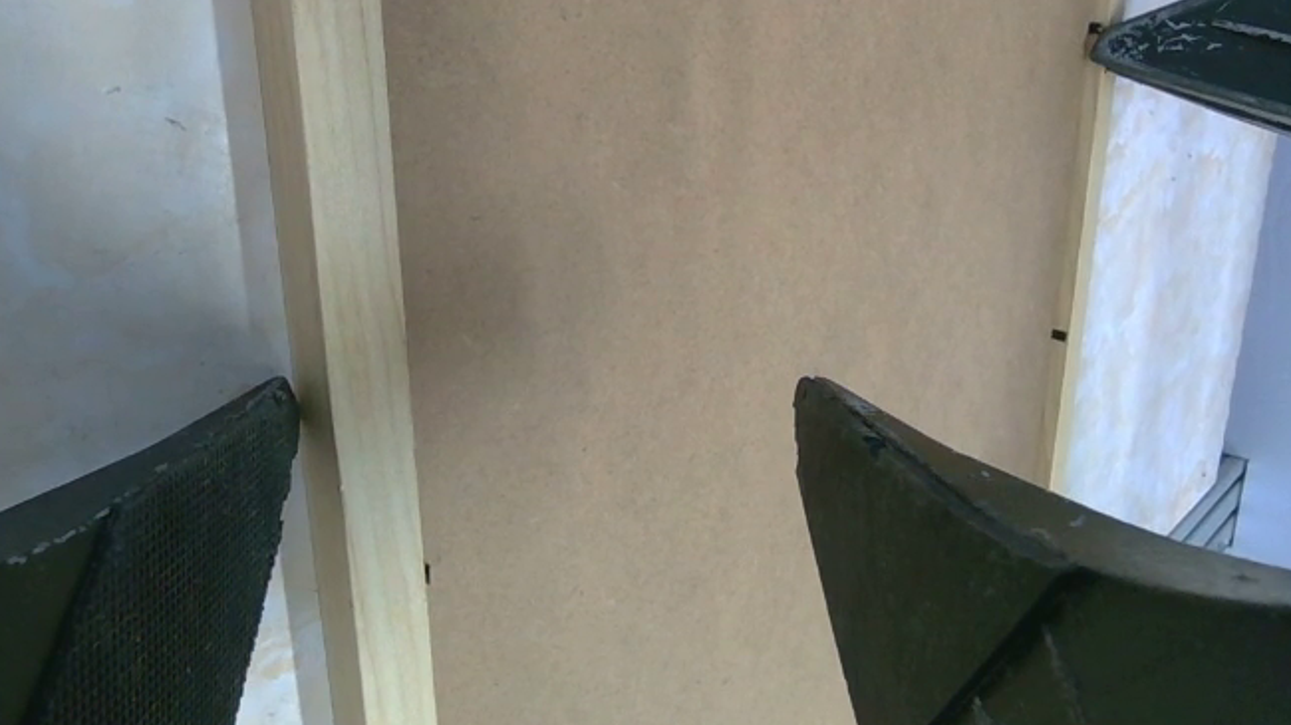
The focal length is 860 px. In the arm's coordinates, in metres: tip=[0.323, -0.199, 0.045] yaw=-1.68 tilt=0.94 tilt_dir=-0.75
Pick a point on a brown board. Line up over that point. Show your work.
Brown board: pixel (737, 12)
Going straight down, the gripper lands at: (456, 370)
Gap right in the picture ≈ 0.079 m
Gap up in the picture ≈ 0.076 m
Picture right, in the arm's axes = (cos(yaw), sin(yaw)) = (cos(-1.68), sin(-1.68)) = (-0.109, -0.994)
Picture up, in the arm's axes = (-sin(yaw), cos(yaw)) = (0.994, -0.109)
Move = gap right * picture right + gap up * picture up = 0.079 * (-0.109, -0.994) + 0.076 * (0.994, -0.109) = (0.067, -0.087) m
New position = tip + move = (0.323, -0.199) + (0.067, -0.087) = (0.390, -0.286) m
Length of the move = sqrt(0.067^2 + (-0.087)^2) = 0.110 m
Already lined up (within 0.02 m)? 0.110 >= 0.02, so no
